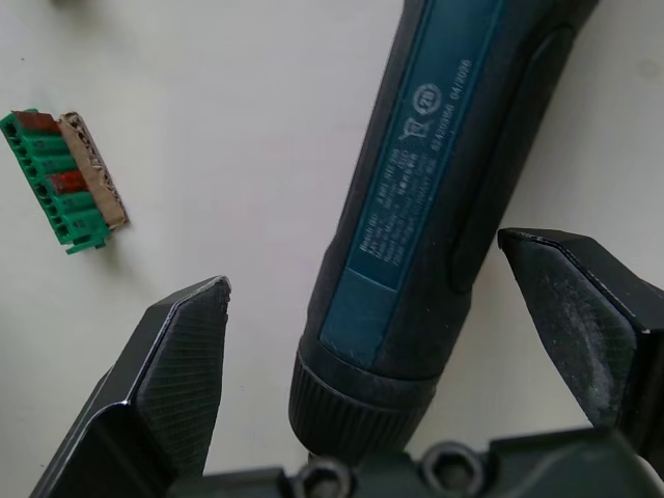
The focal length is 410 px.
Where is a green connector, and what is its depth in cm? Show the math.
Location: (31, 132)
Opposite edges: (21, 113), (90, 246)
Span in the image = sqrt((90 - 21)^2 + (246 - 113)^2) = 150 px
Real span: about 4.5 cm
Depth = focal length * real span / span in the image = 410 * 4.5 / 150 = 12.3 cm
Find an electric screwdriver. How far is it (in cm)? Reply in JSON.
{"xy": [475, 66], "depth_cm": 7.1}
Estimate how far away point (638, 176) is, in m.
0.090
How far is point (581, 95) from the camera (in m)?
0.089
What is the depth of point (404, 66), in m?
0.077
